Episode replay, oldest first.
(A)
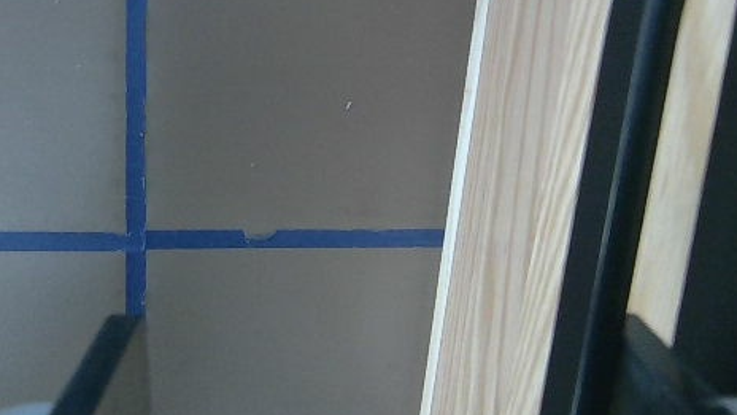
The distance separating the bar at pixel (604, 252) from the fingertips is 54 millimetres.
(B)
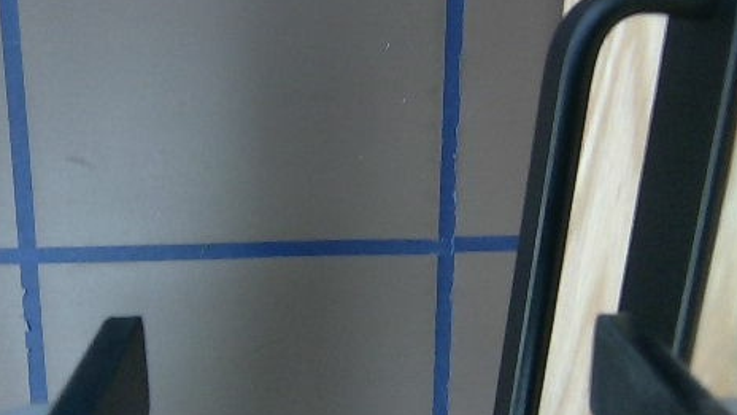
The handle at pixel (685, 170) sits 91 millimetres from the gripper's fingertips.
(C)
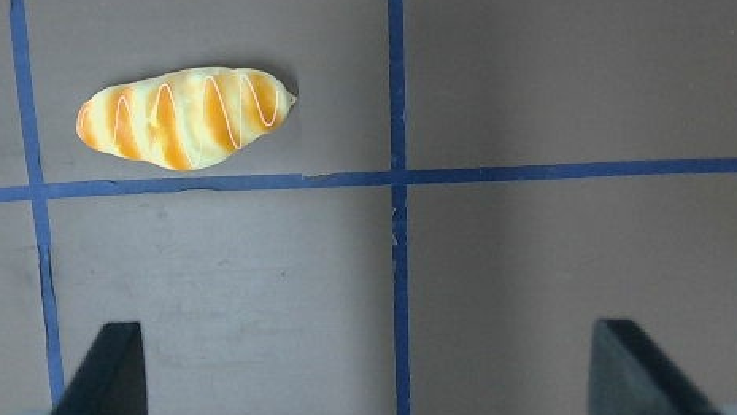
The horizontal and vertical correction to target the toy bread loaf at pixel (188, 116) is 94 millimetres to the left and 0 millimetres up.
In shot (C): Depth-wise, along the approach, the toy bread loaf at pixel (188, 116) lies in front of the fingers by 293 millimetres.
